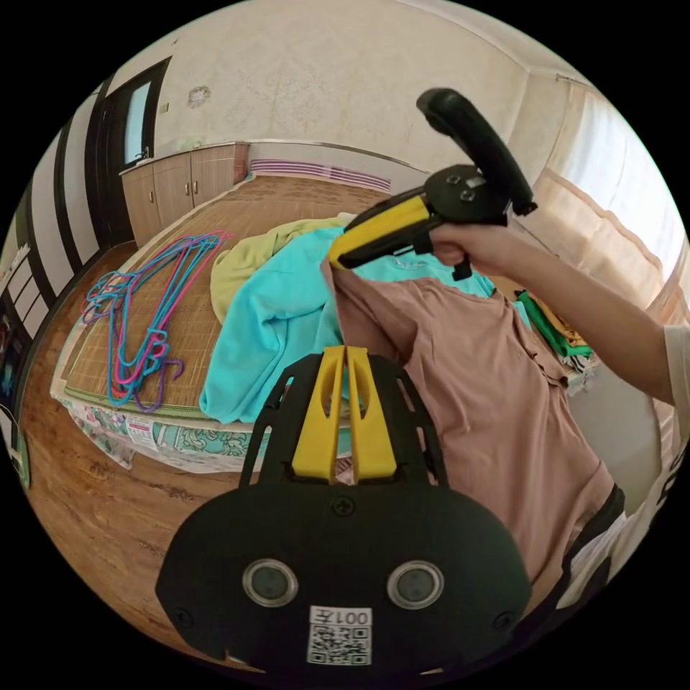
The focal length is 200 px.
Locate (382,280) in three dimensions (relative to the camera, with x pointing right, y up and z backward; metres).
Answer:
(0.066, 0.149, -0.416)

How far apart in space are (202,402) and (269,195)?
122.9cm

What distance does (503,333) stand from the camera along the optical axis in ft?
1.245

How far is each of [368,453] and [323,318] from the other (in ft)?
0.731

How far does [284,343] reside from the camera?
0.247m

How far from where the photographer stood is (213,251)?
1.246 ft

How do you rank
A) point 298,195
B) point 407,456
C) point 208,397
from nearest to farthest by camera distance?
point 407,456, point 208,397, point 298,195

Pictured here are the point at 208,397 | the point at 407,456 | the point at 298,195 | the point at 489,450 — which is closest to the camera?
the point at 407,456

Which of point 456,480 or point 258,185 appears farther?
point 258,185

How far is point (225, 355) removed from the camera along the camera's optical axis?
201mm

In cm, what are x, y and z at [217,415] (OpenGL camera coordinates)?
(-13.3, -6.4, -17.0)

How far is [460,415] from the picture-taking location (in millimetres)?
233

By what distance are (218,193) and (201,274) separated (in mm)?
1440

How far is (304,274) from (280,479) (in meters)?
0.374

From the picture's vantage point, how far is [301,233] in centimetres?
51.8

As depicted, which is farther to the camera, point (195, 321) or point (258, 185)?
point (258, 185)

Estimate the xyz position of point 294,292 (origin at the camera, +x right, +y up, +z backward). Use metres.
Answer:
(-0.096, 0.097, -0.328)

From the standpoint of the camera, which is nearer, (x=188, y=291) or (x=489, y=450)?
(x=489, y=450)

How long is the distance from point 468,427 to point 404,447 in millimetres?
231

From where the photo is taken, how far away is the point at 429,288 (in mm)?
409

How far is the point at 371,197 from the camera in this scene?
1.300m

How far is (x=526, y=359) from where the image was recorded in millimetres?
341

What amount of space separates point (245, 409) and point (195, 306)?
255 mm
